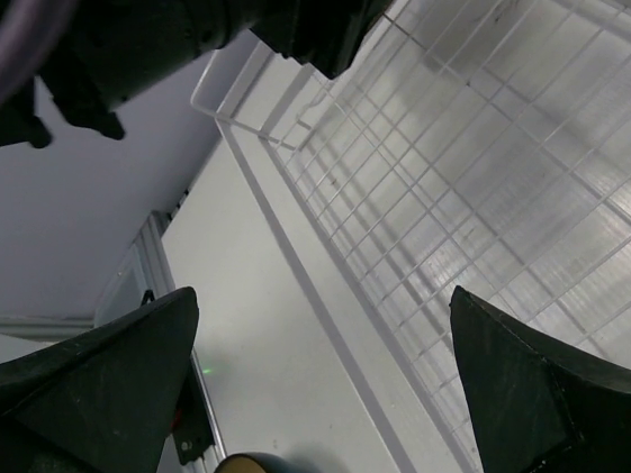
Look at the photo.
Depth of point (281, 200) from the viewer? 522 mm
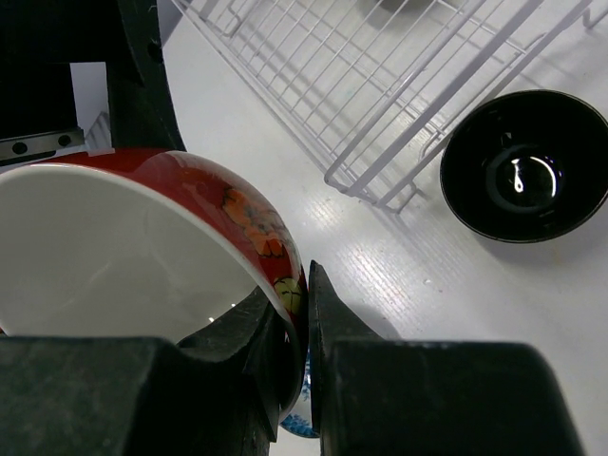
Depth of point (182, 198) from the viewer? 91 mm
